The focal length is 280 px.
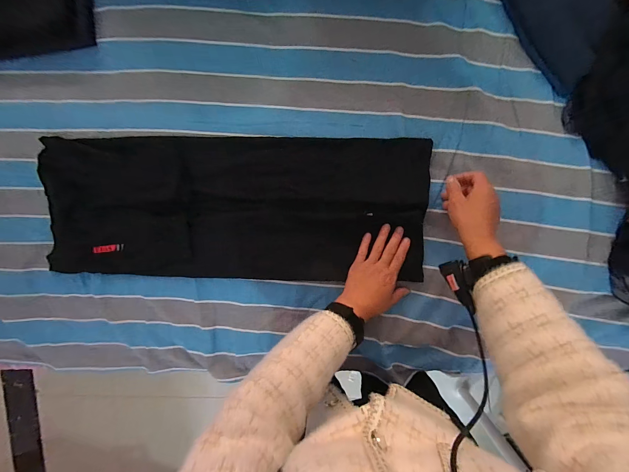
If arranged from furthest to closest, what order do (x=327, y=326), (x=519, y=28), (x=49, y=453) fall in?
(x=49, y=453)
(x=519, y=28)
(x=327, y=326)

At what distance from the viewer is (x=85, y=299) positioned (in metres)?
0.56

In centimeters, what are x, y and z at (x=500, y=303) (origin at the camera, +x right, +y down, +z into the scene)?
(23.8, 8.7, 36.0)

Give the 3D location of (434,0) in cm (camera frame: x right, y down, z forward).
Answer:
(20.9, -40.8, 48.5)

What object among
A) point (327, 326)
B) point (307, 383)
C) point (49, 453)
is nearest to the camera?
point (307, 383)

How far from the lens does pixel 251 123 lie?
504mm

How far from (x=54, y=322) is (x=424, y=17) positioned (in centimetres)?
93.3

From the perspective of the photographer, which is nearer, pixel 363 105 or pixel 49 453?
pixel 363 105

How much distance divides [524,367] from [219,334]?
500mm

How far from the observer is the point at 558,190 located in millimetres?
492

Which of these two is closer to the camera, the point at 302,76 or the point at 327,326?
the point at 327,326

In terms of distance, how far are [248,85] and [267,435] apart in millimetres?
532

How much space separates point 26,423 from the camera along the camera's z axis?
1.25 metres

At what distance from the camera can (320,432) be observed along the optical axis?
30.8cm

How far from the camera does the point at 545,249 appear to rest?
499 millimetres

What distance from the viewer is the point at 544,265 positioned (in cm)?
50.2

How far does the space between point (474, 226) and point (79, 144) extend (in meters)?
0.71

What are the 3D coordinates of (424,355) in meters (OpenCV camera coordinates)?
(0.212, 0.230, 0.539)

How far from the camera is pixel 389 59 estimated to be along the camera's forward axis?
488 millimetres

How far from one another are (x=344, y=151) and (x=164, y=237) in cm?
38.1

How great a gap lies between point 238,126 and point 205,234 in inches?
8.21

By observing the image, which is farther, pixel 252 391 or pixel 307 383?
pixel 307 383

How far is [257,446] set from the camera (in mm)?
267
